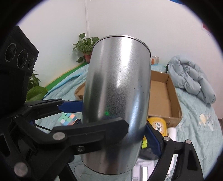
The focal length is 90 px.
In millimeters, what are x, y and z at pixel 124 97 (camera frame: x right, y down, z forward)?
(11, 1, 75)

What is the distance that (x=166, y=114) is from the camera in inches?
12.27

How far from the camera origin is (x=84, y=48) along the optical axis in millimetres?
796

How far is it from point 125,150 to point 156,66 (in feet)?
2.879

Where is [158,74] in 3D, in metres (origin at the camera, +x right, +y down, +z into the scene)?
(0.288, -0.133, 0.469)

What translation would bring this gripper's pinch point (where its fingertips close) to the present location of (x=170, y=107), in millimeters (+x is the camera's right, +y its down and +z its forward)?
(273, 21, 207)

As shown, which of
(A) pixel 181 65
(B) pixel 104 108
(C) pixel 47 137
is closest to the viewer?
(C) pixel 47 137

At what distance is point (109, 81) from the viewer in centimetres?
7.6

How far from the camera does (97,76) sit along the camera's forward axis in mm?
81

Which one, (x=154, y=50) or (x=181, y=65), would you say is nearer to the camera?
(x=181, y=65)

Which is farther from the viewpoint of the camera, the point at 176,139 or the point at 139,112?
the point at 176,139

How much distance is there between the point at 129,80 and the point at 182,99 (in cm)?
46.7

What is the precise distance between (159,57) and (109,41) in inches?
39.68

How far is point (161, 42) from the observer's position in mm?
709

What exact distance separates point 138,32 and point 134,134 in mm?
1033

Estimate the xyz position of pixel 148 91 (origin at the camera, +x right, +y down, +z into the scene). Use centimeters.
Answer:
(4.1, -0.5, 9.1)

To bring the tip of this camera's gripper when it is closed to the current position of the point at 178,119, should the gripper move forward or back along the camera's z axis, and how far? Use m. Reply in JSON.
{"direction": "forward", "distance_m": 0.088}

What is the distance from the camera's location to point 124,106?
0.243 feet

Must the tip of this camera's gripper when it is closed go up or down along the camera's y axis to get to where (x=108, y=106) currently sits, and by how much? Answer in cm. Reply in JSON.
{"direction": "up", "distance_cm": 2.7}

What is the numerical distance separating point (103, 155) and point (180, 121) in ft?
0.954

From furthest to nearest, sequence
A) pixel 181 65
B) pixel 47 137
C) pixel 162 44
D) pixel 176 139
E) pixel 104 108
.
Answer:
pixel 162 44 > pixel 181 65 > pixel 176 139 > pixel 104 108 > pixel 47 137

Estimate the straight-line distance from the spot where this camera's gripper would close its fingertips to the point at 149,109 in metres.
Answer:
0.277

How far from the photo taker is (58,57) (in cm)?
71.2

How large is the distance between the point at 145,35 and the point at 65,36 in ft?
2.935

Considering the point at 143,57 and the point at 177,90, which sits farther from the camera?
the point at 177,90

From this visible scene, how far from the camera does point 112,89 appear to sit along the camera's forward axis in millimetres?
75

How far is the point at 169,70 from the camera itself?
0.497 m
